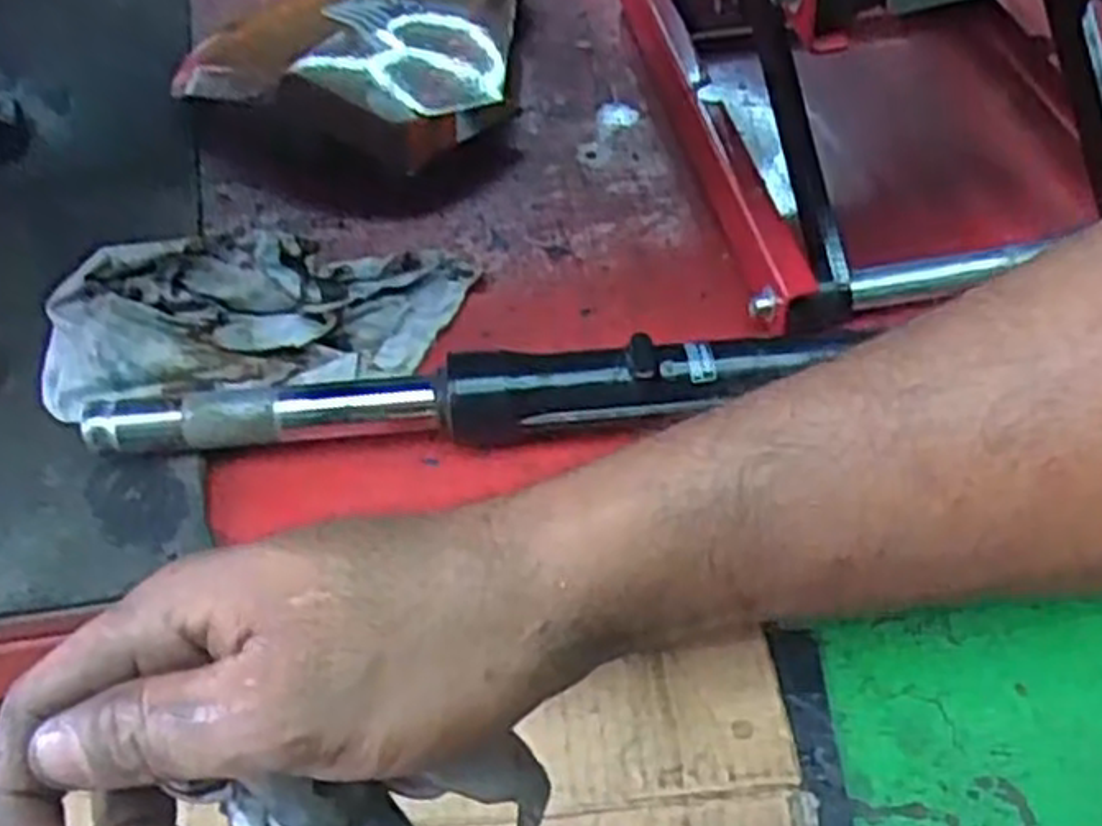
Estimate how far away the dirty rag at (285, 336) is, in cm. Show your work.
Endpoints: (48, 341), (479, 278)
Real size ≈ 21.6 cm
Size in the image = sqrt((479 - 48)^2 + (341 - 278)^2) = 436 px
Focal length ≈ 1080 px
Depth = focal length * real size / size in the image = 1080 * 21.6 / 436 = 53.5 cm
